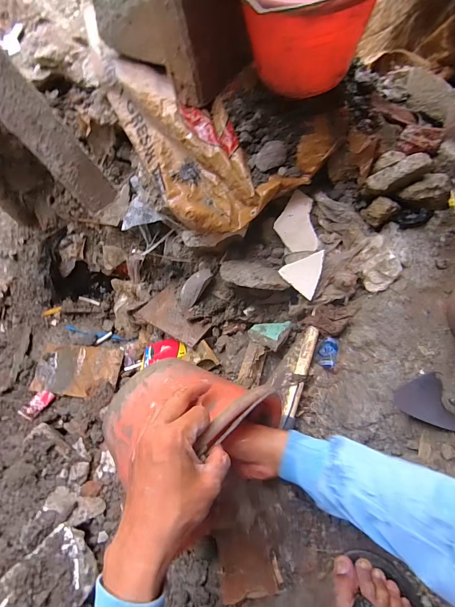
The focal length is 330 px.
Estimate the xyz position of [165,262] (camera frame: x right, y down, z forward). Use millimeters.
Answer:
(-149, -98, 785)

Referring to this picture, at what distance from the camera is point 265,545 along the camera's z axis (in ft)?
1.547

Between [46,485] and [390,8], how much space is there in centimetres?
177.2

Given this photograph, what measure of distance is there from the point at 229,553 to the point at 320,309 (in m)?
0.408

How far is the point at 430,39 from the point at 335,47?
977mm

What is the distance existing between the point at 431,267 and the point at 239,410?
43.1cm

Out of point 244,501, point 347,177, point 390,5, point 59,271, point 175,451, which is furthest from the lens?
point 390,5

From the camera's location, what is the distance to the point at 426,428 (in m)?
0.469

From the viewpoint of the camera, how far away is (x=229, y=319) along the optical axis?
2.449 feet

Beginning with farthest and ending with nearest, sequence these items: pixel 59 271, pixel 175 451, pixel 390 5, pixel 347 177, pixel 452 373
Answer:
pixel 390 5
pixel 59 271
pixel 347 177
pixel 452 373
pixel 175 451

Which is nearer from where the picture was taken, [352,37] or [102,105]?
[352,37]

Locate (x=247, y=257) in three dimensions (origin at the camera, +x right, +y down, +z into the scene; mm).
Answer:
(42, -95, 670)

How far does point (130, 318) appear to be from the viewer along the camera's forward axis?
895 millimetres

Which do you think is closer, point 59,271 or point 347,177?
point 347,177

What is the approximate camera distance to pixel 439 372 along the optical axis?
498 millimetres

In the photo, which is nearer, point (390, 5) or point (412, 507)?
point (412, 507)

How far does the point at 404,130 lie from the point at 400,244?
0.233 m

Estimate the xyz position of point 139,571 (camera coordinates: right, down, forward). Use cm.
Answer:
(-6.6, 20.2, 24.5)

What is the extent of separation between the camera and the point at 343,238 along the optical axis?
62.3 cm

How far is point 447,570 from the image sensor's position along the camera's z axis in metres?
0.275

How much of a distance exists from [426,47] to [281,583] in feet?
5.115

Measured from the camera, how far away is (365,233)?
61.5 centimetres

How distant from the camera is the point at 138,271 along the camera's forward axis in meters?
0.887
